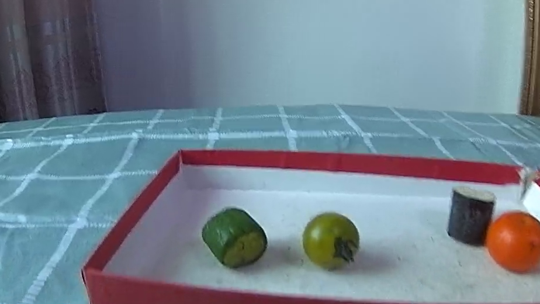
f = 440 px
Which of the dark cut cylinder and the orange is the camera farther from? dark cut cylinder
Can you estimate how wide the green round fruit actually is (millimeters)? 33
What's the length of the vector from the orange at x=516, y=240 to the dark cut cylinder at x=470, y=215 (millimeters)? 43
